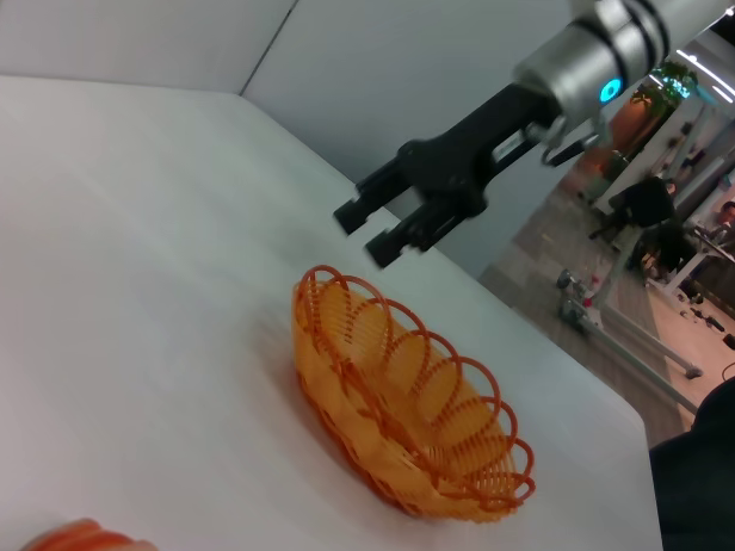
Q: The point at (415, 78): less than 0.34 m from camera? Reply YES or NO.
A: NO.
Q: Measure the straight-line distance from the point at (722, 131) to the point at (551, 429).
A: Roughly 4.664 m.
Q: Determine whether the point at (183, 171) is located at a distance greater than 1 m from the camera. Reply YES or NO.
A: NO.
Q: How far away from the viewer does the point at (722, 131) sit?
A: Roughly 4.648 m.
